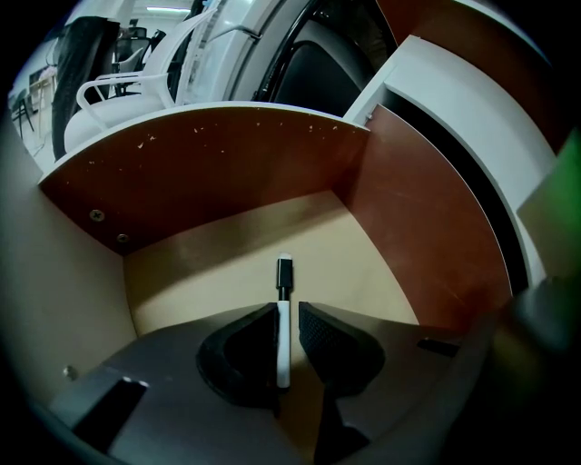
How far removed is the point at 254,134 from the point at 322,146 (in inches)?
2.84

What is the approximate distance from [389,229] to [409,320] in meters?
0.145

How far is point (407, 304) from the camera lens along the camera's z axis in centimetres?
15.8

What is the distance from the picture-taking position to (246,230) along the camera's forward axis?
0.140 metres

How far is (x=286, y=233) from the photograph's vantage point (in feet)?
0.502

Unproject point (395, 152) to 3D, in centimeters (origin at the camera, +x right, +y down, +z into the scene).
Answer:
(11.5, -9.2, 12.0)

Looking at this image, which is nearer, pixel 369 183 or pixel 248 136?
pixel 248 136

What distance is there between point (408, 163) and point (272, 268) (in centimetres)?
18.6

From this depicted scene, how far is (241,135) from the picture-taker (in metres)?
0.071

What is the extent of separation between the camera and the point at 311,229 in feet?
0.545

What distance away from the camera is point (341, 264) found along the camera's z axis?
156mm

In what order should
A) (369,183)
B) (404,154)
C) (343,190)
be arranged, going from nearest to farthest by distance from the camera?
1. (404,154)
2. (369,183)
3. (343,190)

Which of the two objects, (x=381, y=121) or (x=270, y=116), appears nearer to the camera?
(x=270, y=116)

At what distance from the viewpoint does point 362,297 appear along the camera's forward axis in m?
0.145

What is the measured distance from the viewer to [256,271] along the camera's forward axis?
12.5 cm

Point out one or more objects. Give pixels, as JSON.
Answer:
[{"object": "marker", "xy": [283, 338]}, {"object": "open drawer", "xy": [209, 173]}]

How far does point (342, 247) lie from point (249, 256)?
0.371 ft

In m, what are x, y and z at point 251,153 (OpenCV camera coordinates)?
(-0.029, -0.057, 0.087)
